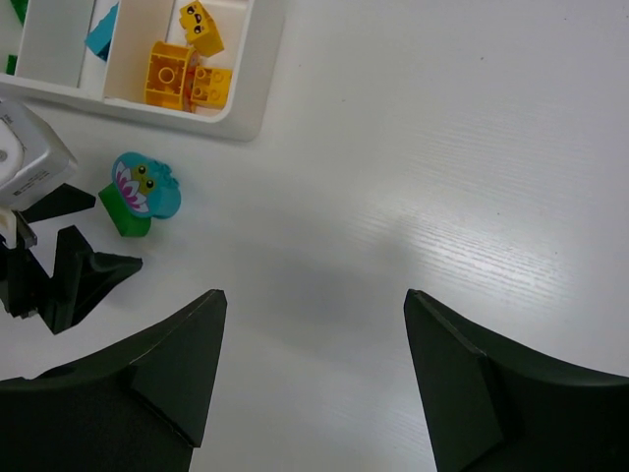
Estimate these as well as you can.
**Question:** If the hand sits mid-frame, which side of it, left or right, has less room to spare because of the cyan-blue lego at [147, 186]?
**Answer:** left

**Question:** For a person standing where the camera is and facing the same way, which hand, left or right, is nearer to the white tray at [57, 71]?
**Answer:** left

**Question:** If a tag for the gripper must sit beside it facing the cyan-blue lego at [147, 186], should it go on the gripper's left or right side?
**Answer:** left

